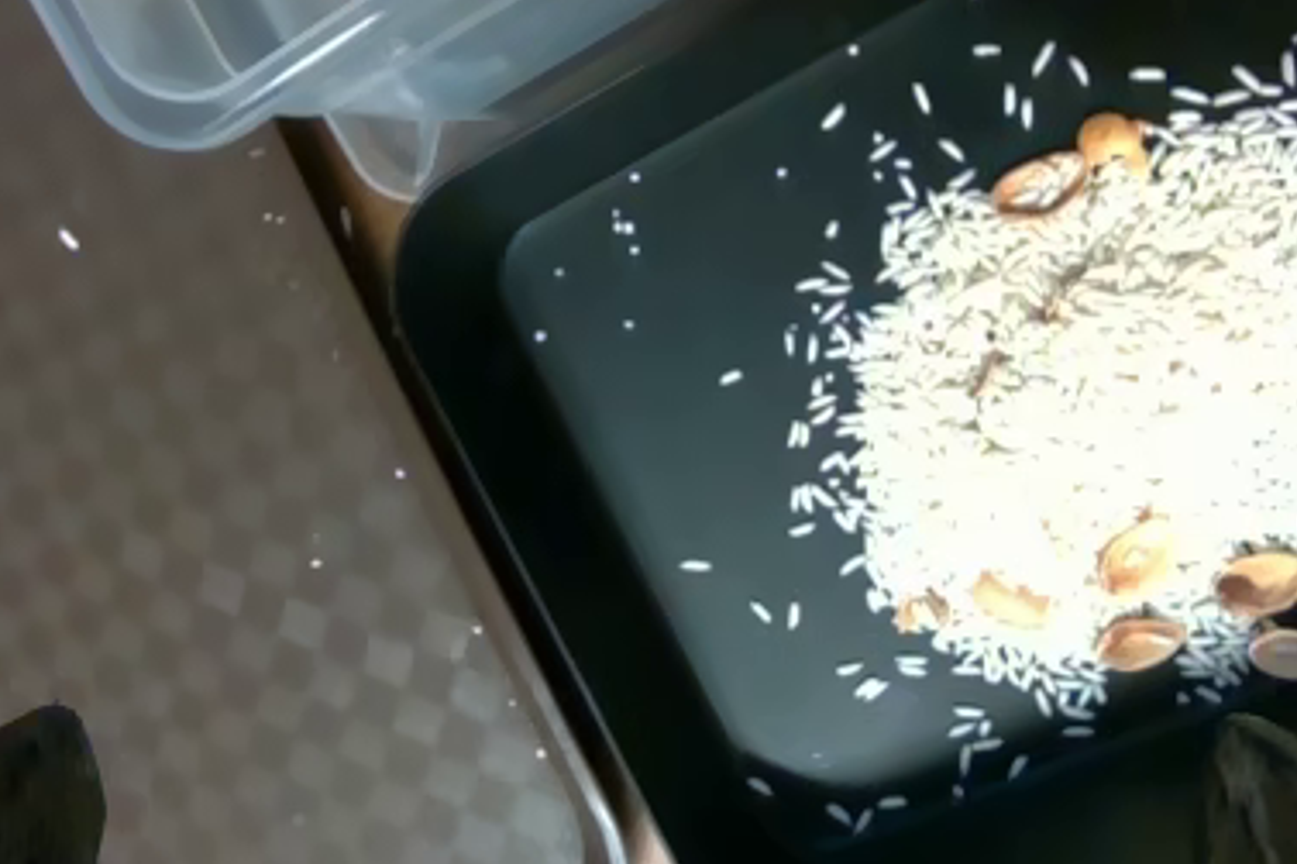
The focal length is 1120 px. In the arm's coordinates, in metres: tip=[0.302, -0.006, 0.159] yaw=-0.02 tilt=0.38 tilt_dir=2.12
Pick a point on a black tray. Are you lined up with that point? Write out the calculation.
Black tray: at (679, 480)
Spot straight below the gripper: (791, 478)
Error right in the picture ~ -0.026 m
Error up in the picture ~ -0.002 m
Picture right, in the arm's axes = (cos(yaw), sin(yaw)) = (cos(-0.02), sin(-0.02)) = (1.000, -0.020)
Picture up, in the arm's axes = (-sin(yaw), cos(yaw)) = (0.020, 1.000)
Move = error right * picture right + error up * picture up = -0.026 * (1.000, -0.020) + (-0.002) * (0.020, 1.000) = (-0.026, -0.001) m
New position = tip + move = (0.302, -0.006) + (-0.026, -0.001) = (0.276, -0.007) m
Length of the move = sqrt((-0.026)**2 + (-0.001)**2) = 0.026 m
Lined up (within 0.02 m)? 0.026 >= 0.02, so no
